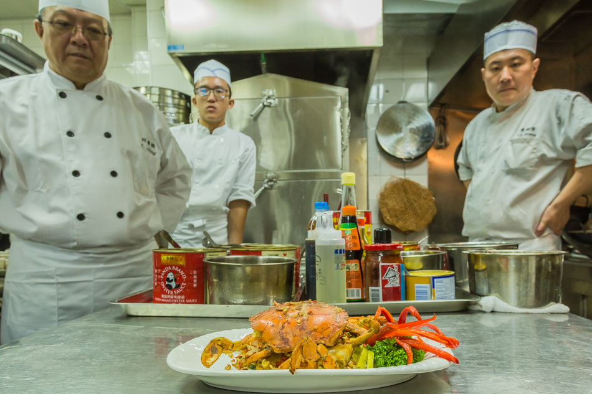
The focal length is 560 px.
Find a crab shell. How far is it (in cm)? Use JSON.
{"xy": [299, 323], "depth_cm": 74.6}
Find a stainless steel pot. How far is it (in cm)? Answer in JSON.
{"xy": [516, 276], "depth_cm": 104.1}
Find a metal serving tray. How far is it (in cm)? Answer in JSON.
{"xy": [249, 310], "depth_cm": 102.6}
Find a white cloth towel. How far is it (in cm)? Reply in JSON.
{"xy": [506, 307], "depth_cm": 104.5}
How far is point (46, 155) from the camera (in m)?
1.331
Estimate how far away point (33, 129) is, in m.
1.338
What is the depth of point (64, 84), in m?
1.399
